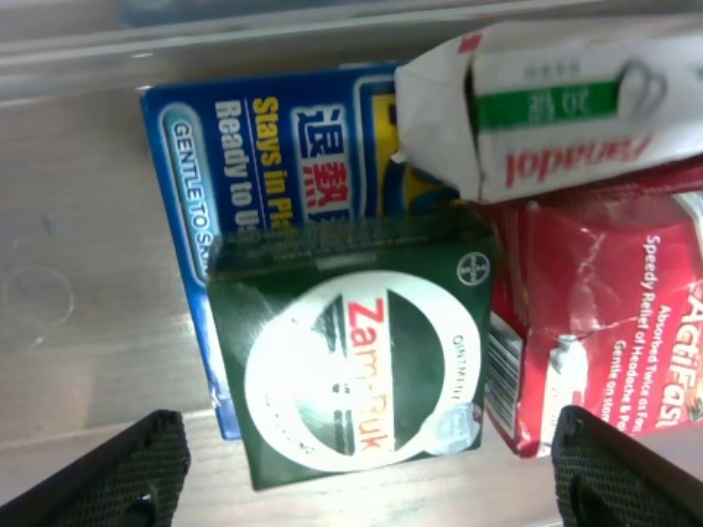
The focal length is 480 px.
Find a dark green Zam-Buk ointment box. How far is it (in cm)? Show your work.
Location: (352, 300)
Edge pixels: (225, 365), (488, 316)
Apparent size = √((488 − 225)² + (365 − 316)²) = 268 px
Real size ≈ 6.0 cm
Distance = focal length × real size ÷ apparent size = 480 × 6.0 ÷ 268 = 10.7 cm
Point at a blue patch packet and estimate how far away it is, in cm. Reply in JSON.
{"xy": [274, 145], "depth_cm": 11.2}
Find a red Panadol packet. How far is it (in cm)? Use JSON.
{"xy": [658, 297], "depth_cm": 10.1}
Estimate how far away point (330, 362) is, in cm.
10.5
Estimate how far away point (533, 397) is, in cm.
11.2
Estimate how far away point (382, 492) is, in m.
0.20
